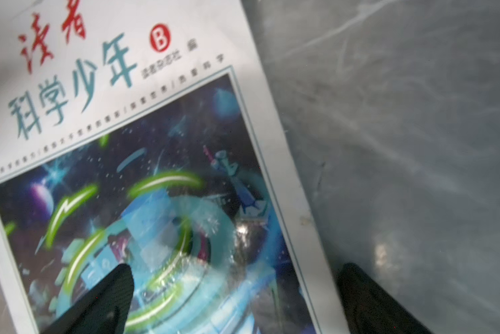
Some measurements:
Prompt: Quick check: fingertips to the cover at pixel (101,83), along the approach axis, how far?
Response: 5.4 centimetres

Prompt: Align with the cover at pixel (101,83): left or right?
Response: left

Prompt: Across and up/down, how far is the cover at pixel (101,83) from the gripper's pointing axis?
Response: 6.6 centimetres left, then 6.3 centimetres up

